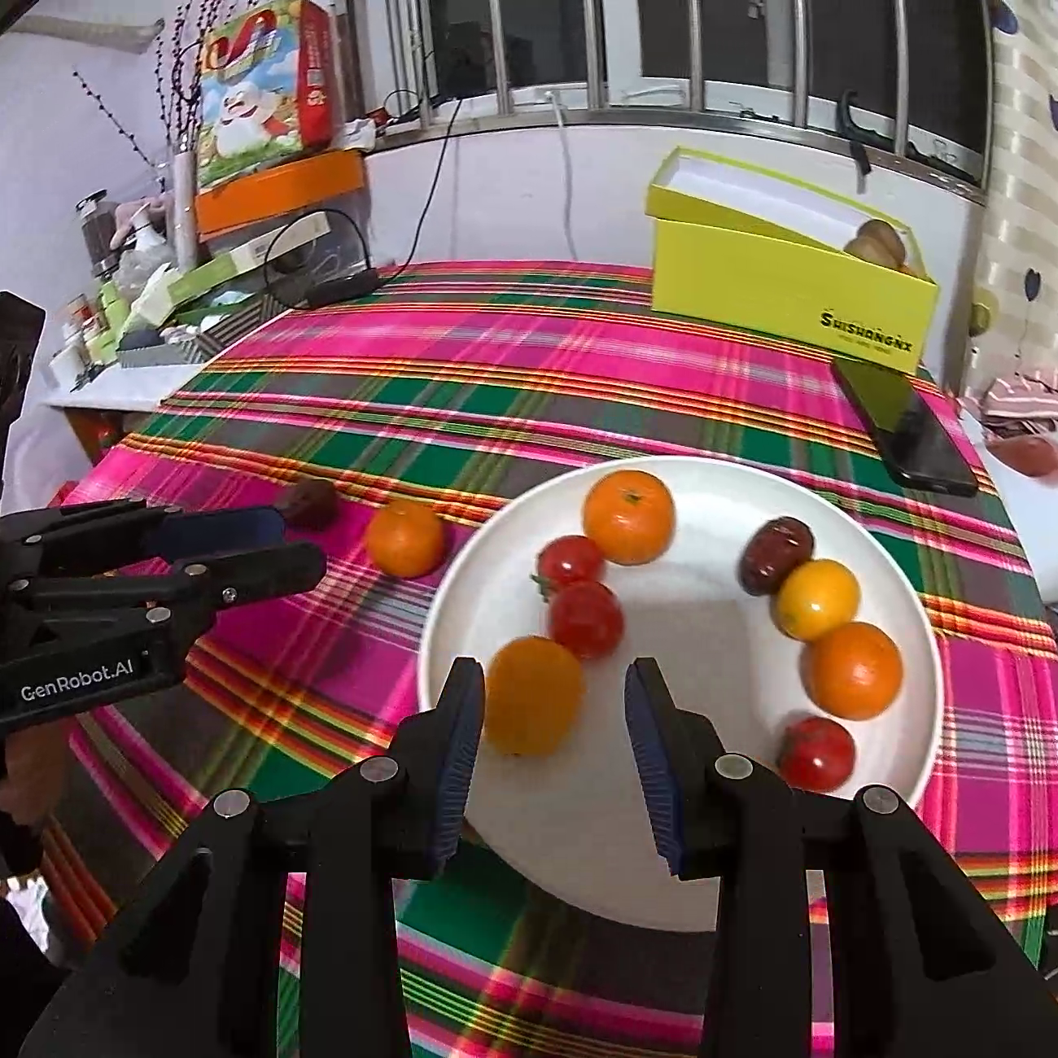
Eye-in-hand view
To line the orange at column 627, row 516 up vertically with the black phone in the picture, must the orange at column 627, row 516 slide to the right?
yes
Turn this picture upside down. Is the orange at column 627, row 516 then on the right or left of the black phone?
right
